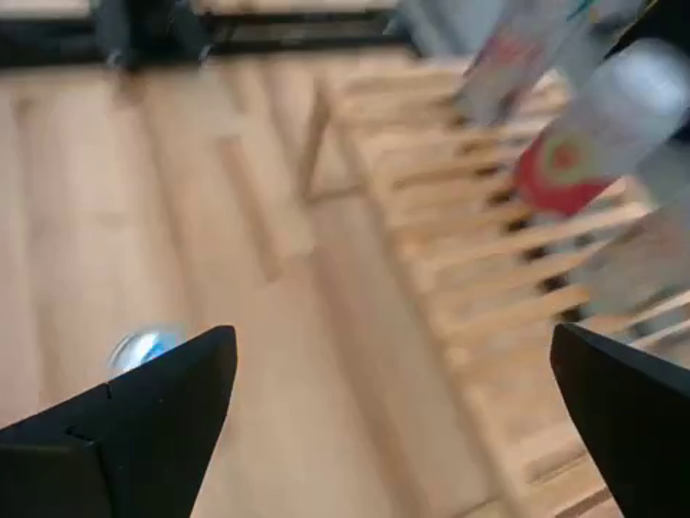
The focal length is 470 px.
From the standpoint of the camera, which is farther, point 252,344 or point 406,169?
point 252,344

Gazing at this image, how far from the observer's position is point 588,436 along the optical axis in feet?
0.300

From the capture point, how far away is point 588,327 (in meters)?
0.335

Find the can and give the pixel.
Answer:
(141, 350)

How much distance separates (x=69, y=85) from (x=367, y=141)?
0.397m

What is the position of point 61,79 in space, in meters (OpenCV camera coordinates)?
(-0.334, -0.211, 0.550)

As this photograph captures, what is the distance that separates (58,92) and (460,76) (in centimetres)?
45.4

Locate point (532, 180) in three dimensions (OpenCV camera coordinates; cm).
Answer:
(14.8, -6.2, 36.2)

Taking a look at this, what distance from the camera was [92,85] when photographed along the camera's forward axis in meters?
0.556

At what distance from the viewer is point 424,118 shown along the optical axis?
40.5cm

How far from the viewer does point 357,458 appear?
419 mm

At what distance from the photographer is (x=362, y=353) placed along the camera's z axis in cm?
46.7

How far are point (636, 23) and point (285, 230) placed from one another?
233.0 cm

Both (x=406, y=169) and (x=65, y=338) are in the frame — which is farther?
(x=65, y=338)

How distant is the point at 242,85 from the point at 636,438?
618 millimetres

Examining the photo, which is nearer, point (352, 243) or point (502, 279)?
point (502, 279)

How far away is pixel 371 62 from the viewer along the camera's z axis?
68.9cm

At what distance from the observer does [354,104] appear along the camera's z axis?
1.294 ft
